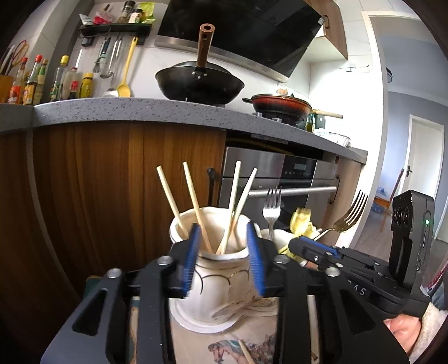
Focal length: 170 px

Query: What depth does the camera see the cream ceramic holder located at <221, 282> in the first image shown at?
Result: 0.127 meters
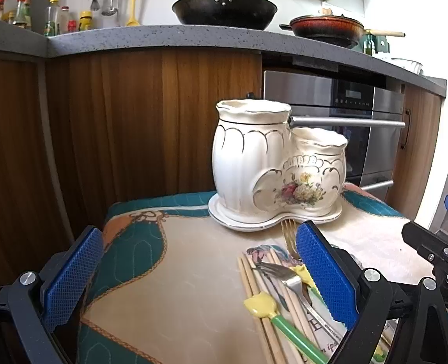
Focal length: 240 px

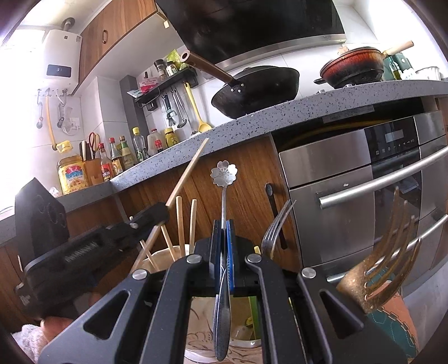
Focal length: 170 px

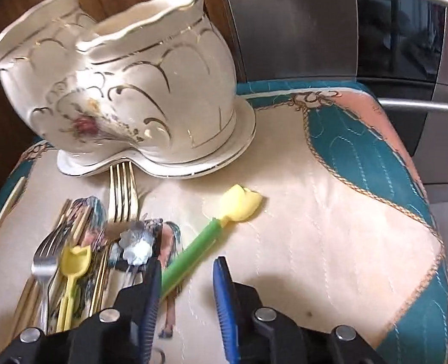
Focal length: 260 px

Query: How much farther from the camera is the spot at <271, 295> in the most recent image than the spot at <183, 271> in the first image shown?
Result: 0.050 meters
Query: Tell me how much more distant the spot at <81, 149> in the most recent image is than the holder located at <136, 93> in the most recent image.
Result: 0.059 meters
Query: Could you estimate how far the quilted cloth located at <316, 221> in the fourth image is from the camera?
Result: 0.150 meters
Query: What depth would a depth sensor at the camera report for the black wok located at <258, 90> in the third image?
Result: 0.465 meters
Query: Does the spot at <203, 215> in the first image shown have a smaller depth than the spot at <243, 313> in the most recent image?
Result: no
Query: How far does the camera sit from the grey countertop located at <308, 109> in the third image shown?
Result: 0.254 meters
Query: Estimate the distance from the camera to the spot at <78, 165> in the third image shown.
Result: 0.640 meters
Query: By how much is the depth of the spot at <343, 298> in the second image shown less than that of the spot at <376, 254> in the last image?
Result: 0.058 meters
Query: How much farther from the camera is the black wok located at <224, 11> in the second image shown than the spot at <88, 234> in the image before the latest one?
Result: 0.475 meters
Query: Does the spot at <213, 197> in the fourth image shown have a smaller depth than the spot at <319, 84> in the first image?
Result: yes
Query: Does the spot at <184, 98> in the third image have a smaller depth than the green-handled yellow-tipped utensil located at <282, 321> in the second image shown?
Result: no
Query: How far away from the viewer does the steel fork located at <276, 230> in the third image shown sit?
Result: 0.144 meters
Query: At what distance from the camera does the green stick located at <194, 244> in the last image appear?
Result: 0.149 meters
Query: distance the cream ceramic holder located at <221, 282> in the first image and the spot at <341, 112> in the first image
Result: 1.346 meters
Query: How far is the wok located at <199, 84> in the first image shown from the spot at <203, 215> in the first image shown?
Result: 0.479 meters
